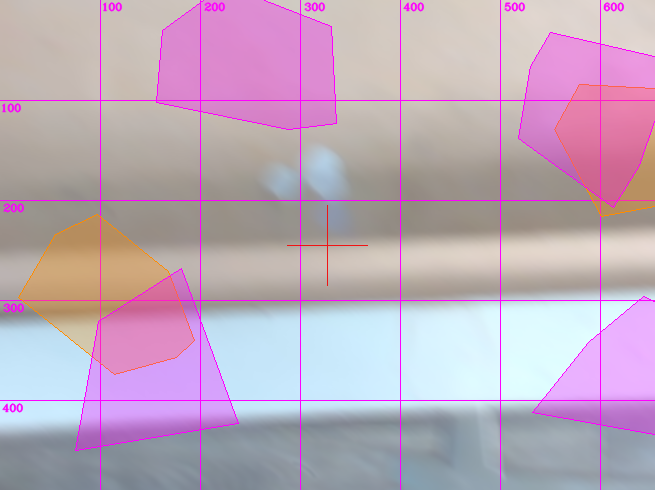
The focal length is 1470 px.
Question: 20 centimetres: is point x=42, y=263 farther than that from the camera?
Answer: yes

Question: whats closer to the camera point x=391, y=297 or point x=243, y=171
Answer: point x=391, y=297

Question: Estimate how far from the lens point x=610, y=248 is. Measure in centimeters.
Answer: roughly 28.1 centimetres

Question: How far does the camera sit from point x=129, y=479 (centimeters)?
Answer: roughly 105.5 centimetres

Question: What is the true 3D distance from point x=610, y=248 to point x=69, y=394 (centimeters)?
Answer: roughly 10.5 centimetres

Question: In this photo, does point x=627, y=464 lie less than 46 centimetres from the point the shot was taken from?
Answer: no

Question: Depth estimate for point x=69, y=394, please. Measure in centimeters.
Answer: roughly 26.5 centimetres

